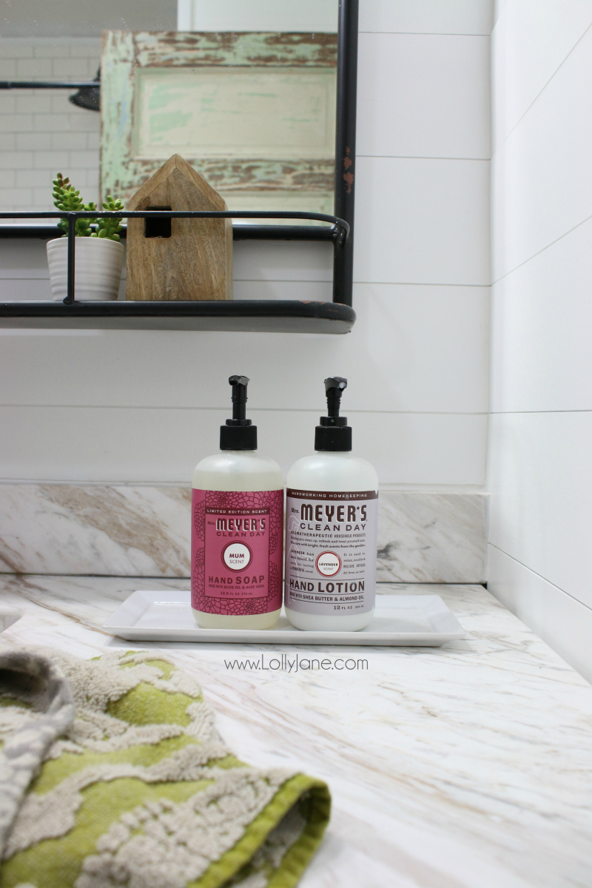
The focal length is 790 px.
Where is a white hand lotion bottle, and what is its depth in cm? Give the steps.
Pixel: (330, 529)
Opposite edges: (328, 629), (334, 377)
Apparent size = sqrt((334 - 328)^2 + (629 - 377)^2) = 252 px
True size ≈ 18.9 cm
Depth = focal length * true size / apparent size = 790 * 18.9 / 252 = 59.2 cm
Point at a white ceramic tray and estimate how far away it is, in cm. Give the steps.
Pixel: (379, 630)
Opposite edges: (106, 621), (459, 624)
Apparent size = sqrt((459 - 106)^2 + (624 - 621)^2) = 353 px
True size ≈ 27.9 cm
Depth = focal length * true size / apparent size = 790 * 27.9 / 353 = 62.4 cm
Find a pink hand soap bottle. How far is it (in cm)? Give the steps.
Pixel: (237, 528)
Opposite edges: (235, 627), (240, 377)
Apparent size = sqrt((240 - 235)^2 + (627 - 377)^2) = 250 px
True size ≈ 18.7 cm
Depth = focal length * true size / apparent size = 790 * 18.7 / 250 = 59.1 cm
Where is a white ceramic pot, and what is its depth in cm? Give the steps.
Pixel: (87, 268)
Opposite edges: (49, 267), (120, 269)
Apparent size = sqrt((120 - 49)^2 + (269 - 267)^2) = 71 px
True size ≈ 6.4 cm
Depth = focal length * true size / apparent size = 790 * 6.4 / 71 = 71.2 cm
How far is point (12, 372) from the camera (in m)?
0.803
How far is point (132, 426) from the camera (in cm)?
79.8
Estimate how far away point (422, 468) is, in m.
0.792
